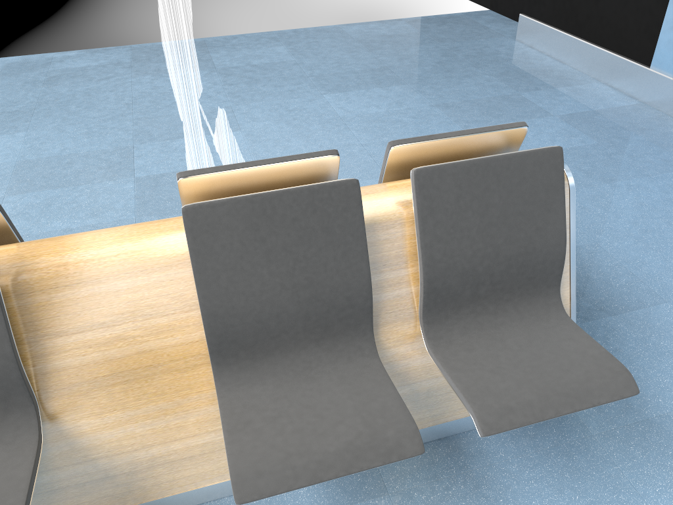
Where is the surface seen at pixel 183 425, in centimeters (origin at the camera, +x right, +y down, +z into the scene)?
(-45, 51, 173)

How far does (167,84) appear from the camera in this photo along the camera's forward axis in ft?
16.3

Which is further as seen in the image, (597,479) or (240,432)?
(597,479)

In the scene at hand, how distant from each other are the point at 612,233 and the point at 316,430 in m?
2.14

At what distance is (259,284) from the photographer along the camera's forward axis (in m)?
1.61

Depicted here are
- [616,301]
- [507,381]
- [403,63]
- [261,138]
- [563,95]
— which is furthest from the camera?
[403,63]

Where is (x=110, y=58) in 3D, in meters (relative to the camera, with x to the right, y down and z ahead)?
(-2.18, -1.88, 5.63)

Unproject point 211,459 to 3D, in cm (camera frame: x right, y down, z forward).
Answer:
(-38, 63, 178)

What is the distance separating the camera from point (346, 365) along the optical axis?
174 cm

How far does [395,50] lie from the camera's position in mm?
5643

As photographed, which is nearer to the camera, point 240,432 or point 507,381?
point 240,432

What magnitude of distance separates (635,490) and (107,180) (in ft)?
10.3

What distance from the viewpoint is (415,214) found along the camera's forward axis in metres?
1.71

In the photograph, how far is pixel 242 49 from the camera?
5771mm

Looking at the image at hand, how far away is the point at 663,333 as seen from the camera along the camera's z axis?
2.37 meters

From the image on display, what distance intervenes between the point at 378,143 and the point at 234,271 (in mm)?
2518

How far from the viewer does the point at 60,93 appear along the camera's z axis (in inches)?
191

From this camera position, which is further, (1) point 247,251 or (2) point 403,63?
(2) point 403,63

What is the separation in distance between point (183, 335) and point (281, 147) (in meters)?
2.42

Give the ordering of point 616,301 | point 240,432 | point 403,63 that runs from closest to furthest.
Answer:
point 240,432
point 616,301
point 403,63

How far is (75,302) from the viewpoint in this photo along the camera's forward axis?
1565mm

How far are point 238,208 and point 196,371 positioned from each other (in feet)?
1.66

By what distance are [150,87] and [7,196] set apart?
1.88 meters
